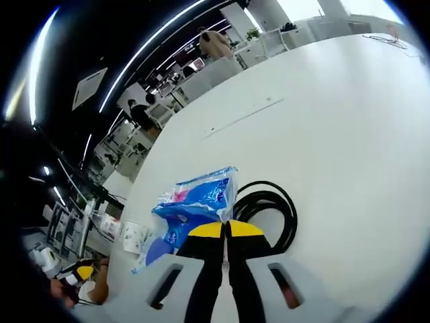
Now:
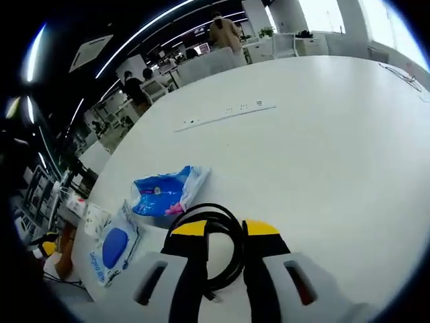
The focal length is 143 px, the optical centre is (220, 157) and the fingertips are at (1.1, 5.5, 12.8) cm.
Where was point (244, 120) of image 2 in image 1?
[258, 117]
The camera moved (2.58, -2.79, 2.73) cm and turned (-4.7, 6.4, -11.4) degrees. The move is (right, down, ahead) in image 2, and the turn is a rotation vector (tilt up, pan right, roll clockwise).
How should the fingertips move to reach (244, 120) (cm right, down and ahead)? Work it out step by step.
Same point in image 1: (258, 117)
Lens distortion: small
Corrected for the turn = (258, 117) rotated by (4.7, -6.4, 11.4) degrees = (250, 112)
Disparity in y = 112 − 120 = -8 px, too small to triangulate
Depth ≈ 31.4 cm
Right of the camera ≈ 5.4 cm
Down from the camera ≈ -8.5 cm
Offset = (right, down, depth) − fingertips = (5.4, -8.5, 31.4) − (1.1, 5.5, 12.8) = (4.3, -14.0, 18.6) cm
Is that point where the fingertips would close? no
